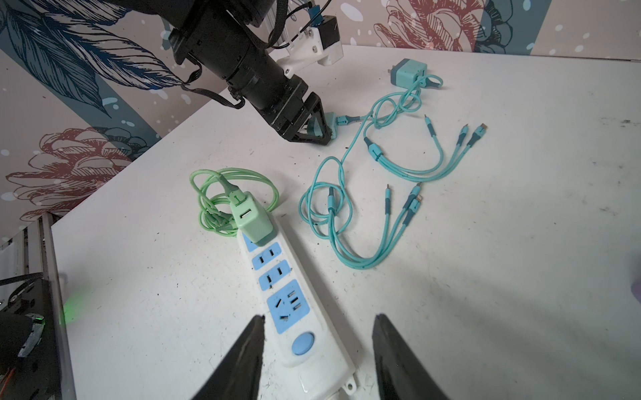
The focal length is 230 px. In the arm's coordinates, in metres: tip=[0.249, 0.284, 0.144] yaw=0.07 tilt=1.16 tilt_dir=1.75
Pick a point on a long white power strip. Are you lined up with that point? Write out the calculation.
Long white power strip: at (277, 277)
Spot straight below the gripper: (354, 358)
Error right in the image ≈ -0.068 m
Error up in the image ≈ 0.064 m
Image right, in the arm's axes = (cos(yaw), sin(yaw)) = (cos(0.07), sin(0.07)) = (0.998, 0.070)
Image up, in the arm's axes = (-sin(yaw), cos(yaw)) = (-0.070, 0.998)
Move = error right × image right + error up × image up = -0.068 × (0.998, 0.070) + 0.064 × (-0.070, 0.998) = (-0.072, 0.059) m
New position = tip + move = (0.249, 0.284) + (-0.072, 0.059) = (0.177, 0.343) m
Length of the move = √((-0.072)² + 0.059²) = 0.093 m
Lined up (within 0.02 m)? 0.093 ≥ 0.02, so no
